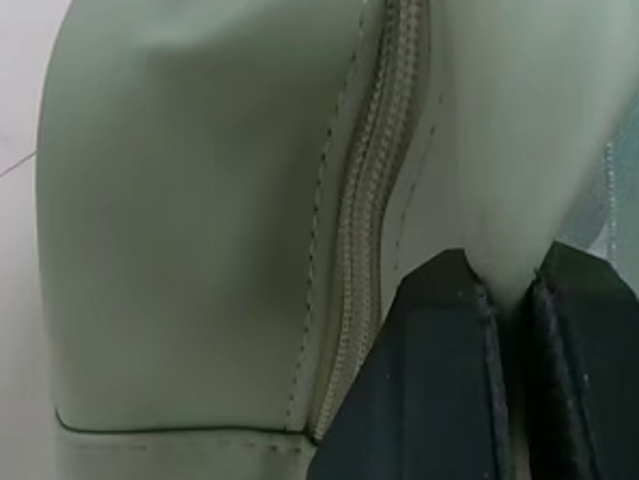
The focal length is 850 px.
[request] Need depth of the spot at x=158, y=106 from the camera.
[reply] About 10.7 cm.
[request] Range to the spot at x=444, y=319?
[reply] About 7.6 cm.
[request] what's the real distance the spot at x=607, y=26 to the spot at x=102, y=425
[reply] About 9.4 cm.
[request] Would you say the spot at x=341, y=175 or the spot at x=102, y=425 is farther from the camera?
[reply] The spot at x=102, y=425.
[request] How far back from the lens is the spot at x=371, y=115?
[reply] About 10.2 cm.
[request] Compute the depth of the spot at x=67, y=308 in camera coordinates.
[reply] About 12.5 cm.
